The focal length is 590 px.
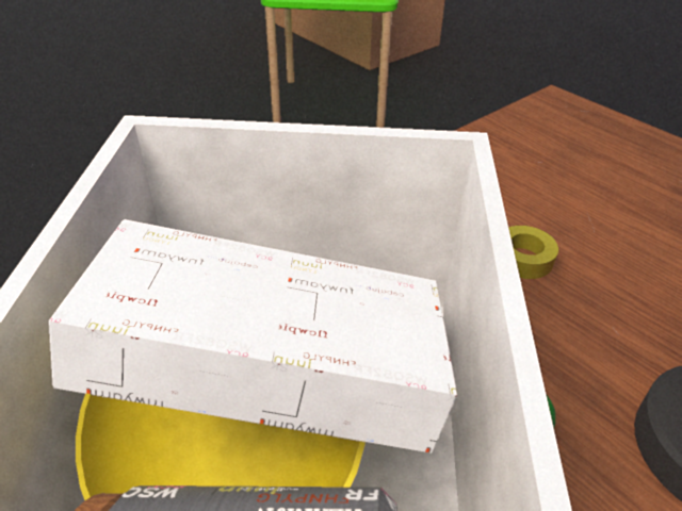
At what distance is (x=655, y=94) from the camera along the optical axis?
2.437 m

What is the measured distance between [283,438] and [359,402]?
4.80 inches

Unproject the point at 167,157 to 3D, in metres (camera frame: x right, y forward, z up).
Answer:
(-0.128, 0.439, 0.073)

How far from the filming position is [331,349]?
0.858ft

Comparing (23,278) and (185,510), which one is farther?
(23,278)

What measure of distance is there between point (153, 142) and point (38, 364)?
184mm

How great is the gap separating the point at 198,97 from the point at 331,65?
0.614 metres

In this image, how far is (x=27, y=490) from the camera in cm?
31.1

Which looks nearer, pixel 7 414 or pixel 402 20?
pixel 7 414

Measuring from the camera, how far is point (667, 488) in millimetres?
398

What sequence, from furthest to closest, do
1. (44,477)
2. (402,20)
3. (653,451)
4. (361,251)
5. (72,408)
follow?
(402,20) > (361,251) > (653,451) > (72,408) > (44,477)

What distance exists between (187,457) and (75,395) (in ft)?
0.252

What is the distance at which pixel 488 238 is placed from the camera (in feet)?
1.111

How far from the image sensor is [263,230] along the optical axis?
1.570ft

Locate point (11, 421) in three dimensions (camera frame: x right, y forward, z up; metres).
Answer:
(-0.162, 0.293, -0.082)

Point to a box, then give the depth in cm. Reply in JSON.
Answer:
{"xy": [257, 338], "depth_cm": 25.8}

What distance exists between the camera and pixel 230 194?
1.499ft

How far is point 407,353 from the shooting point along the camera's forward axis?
270mm
